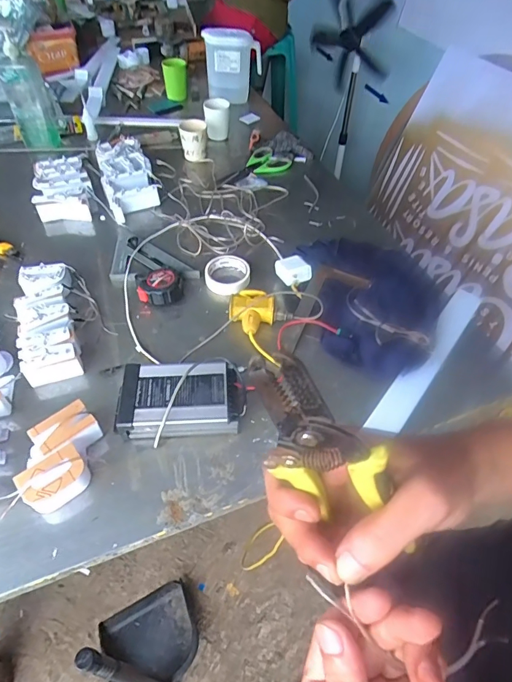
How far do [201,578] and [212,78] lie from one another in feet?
5.417

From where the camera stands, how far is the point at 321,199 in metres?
1.131

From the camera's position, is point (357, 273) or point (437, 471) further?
point (357, 273)

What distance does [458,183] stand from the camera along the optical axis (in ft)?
5.178

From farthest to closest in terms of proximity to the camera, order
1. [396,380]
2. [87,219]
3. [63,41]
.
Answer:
1. [63,41]
2. [87,219]
3. [396,380]

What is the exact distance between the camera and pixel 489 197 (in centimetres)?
148.0

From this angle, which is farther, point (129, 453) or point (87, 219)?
point (87, 219)

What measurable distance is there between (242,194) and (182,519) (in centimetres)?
83.2

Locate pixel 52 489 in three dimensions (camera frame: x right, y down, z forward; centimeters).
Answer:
(-26.8, 19.5, 57.3)

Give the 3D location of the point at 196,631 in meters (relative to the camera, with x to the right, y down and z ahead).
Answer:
(-0.158, 0.767, 1.147)

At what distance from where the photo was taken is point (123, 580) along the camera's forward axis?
3.952 feet

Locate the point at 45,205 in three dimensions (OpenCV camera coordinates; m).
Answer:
(-0.500, -0.322, 1.034)

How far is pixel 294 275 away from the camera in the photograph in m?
0.853

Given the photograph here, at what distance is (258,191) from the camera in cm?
115.3

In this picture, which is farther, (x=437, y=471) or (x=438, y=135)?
(x=438, y=135)

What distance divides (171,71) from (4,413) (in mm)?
1381

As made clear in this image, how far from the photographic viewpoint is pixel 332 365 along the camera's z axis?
0.747 m

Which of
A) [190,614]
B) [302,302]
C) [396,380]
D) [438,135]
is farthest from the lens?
[438,135]

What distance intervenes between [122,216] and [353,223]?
0.560 m

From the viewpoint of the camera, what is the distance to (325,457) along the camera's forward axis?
0.698 ft

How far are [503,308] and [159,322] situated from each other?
4.064ft

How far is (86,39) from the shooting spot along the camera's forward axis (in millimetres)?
2103

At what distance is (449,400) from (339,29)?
6.769ft
